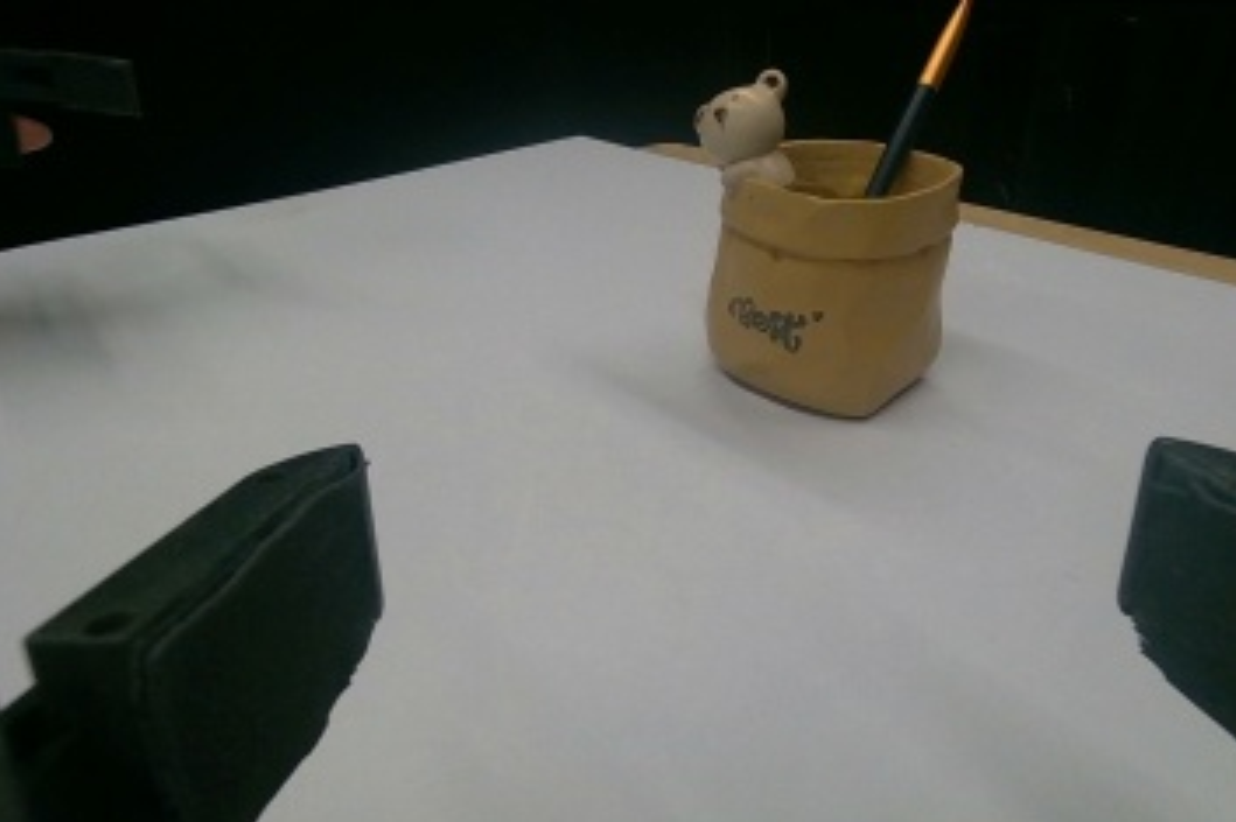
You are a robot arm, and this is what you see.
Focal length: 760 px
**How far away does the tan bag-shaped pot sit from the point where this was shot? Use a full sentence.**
The z-distance from the camera to the tan bag-shaped pot is 23.7cm.

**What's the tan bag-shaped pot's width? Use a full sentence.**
The tan bag-shaped pot is roughly 7.5cm across.

